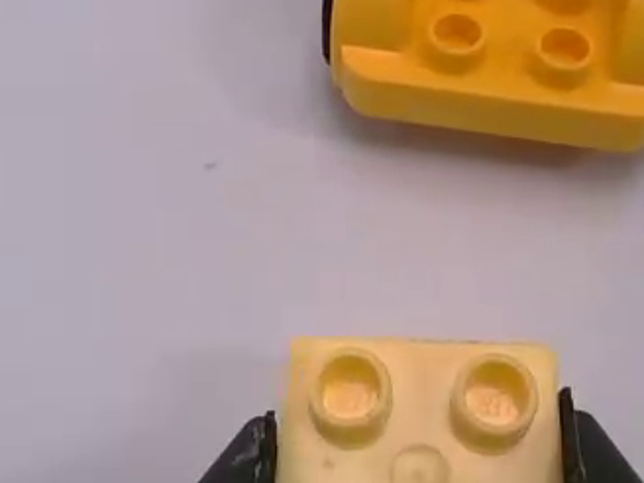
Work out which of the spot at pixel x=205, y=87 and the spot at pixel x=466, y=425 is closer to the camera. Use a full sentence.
Looking at the spot at pixel x=205, y=87 and the spot at pixel x=466, y=425, the camera sits closer to the spot at pixel x=466, y=425.
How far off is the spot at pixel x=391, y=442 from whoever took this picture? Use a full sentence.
The spot at pixel x=391, y=442 lies at roughly 3.4 inches from the camera.
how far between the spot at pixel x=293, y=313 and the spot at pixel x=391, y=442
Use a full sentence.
The straight-line distance between the spot at pixel x=293, y=313 and the spot at pixel x=391, y=442 is 1.4 inches.
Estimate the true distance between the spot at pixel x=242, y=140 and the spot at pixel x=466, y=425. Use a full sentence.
The spot at pixel x=242, y=140 and the spot at pixel x=466, y=425 sit about 2.7 inches from each other.
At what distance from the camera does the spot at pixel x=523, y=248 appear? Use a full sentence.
The z-distance from the camera to the spot at pixel x=523, y=248 is 4.8 inches.
